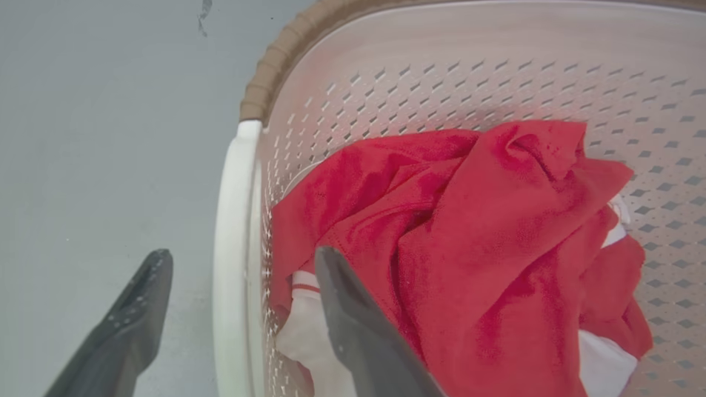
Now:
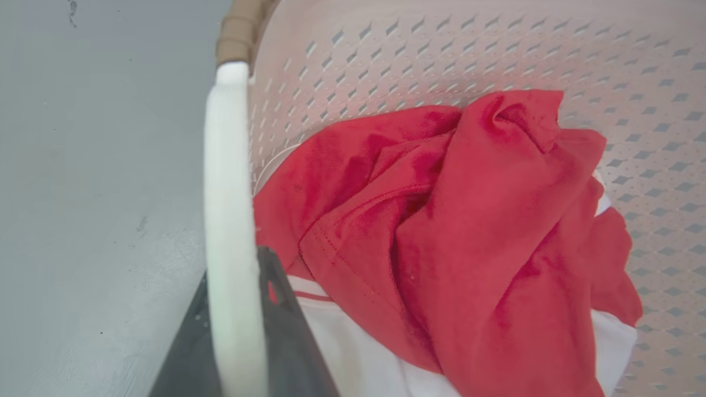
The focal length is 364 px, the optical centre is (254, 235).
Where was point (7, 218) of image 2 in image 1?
[57, 313]
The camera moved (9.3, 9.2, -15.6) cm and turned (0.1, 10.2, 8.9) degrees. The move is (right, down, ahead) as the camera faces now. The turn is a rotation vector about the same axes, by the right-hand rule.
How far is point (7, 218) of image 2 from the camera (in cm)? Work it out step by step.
Same point in image 1: (57, 313)
Lens distortion: small
With the camera's turn undone = (57, 313) rotated by (-0.1, -10.2, -8.9) degrees = (-19, 362)
Shift in y = 362 - 218 = 144 px
Pixels from centre = 362 - 235 = 127 px
Depth = (focal length * move down - pixels from centre * move ahead) / shift = (364 * 9.2 - 127 * (-15.6)) / 144 = (3348.8 - (-1981.2)) / 144 = 5330 / 144 = 37.0 cm
